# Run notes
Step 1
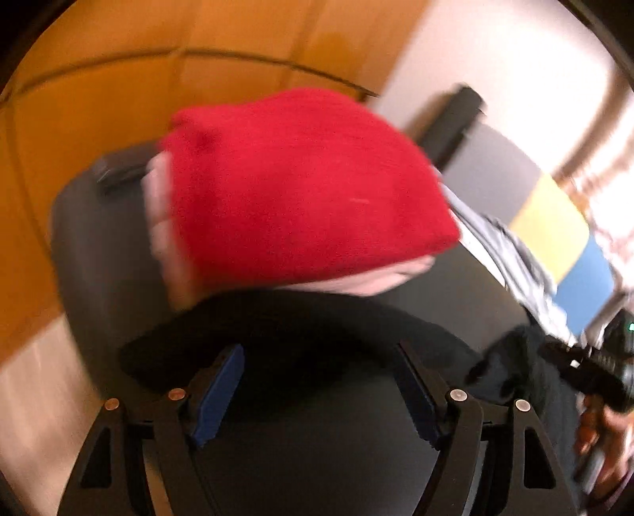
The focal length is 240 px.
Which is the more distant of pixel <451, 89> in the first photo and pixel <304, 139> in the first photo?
Pixel <451, 89> in the first photo.
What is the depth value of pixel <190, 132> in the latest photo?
5.7 inches.
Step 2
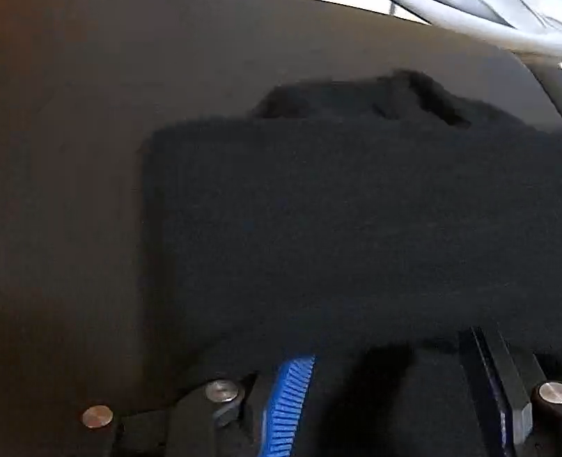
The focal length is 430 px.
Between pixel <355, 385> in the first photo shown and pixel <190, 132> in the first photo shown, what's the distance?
9.4 inches.
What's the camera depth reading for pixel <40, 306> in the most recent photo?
5.6 inches.
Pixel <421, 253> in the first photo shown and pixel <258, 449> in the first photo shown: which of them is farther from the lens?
Pixel <421, 253> in the first photo shown.
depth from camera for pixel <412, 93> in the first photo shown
38.4 inches.
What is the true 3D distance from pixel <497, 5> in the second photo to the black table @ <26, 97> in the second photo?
29.4 inches.
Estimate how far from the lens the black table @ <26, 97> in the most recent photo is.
8.5 inches.
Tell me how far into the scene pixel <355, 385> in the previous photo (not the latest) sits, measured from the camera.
7.0 inches.
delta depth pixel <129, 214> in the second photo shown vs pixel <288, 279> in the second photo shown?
1.6 inches.
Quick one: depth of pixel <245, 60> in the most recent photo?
10.3 inches.
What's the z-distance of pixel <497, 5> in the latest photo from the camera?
24.4 inches.
